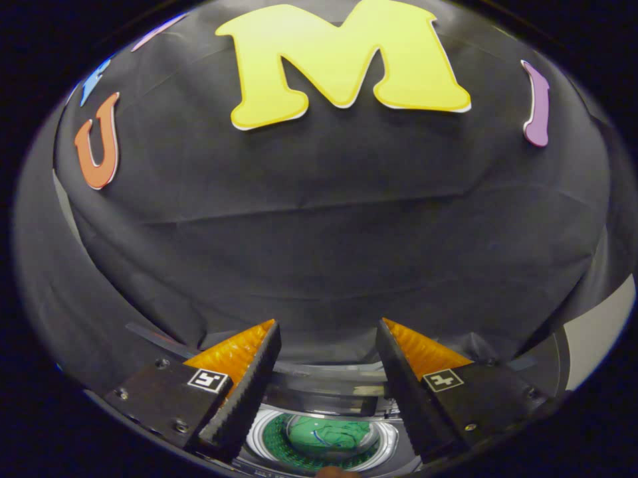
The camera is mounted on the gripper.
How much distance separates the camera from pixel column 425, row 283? 48.8 centimetres
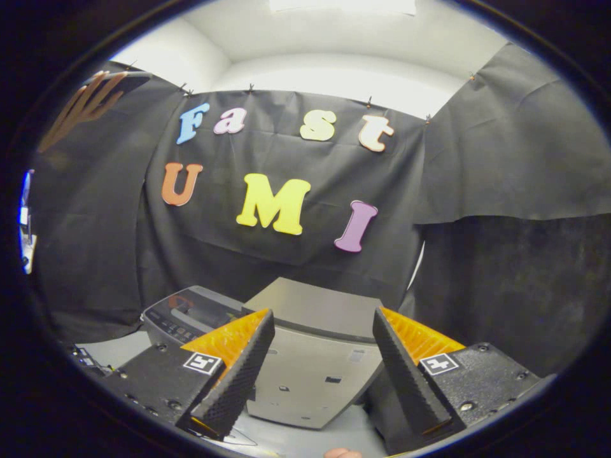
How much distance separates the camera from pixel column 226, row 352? 8.4 centimetres
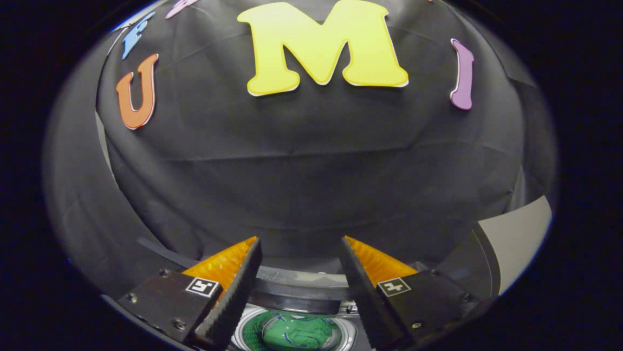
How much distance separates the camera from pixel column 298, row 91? 33.4 centimetres
